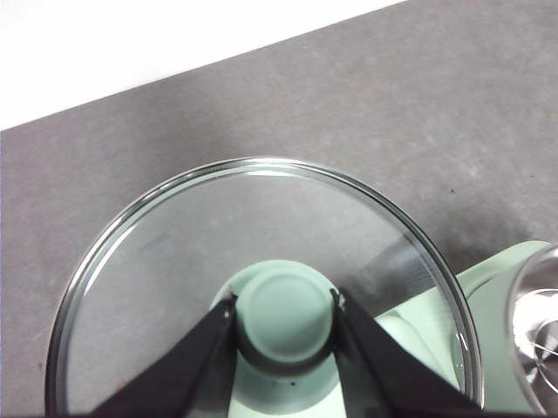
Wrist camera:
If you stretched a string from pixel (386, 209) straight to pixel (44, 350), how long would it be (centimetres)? 35.1 centimetres
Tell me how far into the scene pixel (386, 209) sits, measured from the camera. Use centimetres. 17.6 centimetres
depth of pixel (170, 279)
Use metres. 0.343 metres
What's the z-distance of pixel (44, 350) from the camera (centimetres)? 36.4 centimetres
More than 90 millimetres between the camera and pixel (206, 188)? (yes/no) yes
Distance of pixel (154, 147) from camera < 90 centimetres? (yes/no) yes
